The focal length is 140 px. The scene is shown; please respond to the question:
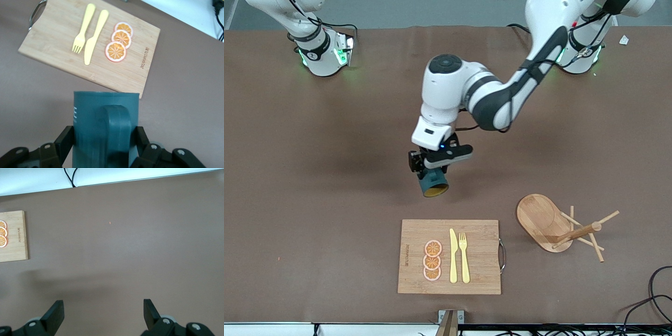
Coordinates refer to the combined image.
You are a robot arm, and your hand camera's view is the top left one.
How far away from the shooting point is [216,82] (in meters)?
0.465

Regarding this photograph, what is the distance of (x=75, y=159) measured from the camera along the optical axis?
13.3cm

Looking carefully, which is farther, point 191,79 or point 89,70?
point 191,79

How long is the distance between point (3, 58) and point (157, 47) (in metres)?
0.422

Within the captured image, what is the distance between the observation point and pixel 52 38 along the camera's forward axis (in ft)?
1.125

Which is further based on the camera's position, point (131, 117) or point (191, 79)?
point (191, 79)

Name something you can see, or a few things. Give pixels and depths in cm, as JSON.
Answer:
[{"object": "cup", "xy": [105, 115], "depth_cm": 11.4}]

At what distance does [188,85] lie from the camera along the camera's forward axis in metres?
0.434

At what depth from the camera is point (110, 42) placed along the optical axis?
0.374m

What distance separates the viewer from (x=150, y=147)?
0.357 ft

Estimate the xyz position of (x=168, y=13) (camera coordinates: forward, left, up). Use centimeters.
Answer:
(48.1, -20.1, 25.0)

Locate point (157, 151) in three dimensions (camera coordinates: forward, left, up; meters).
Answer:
(0.105, -0.036, -0.053)

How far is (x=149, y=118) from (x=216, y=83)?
0.954ft

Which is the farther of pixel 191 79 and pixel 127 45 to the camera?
pixel 191 79

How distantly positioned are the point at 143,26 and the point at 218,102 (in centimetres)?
35.8

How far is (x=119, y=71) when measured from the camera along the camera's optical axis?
0.367 meters

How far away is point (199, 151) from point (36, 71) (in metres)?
0.507

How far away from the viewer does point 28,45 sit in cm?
32.7
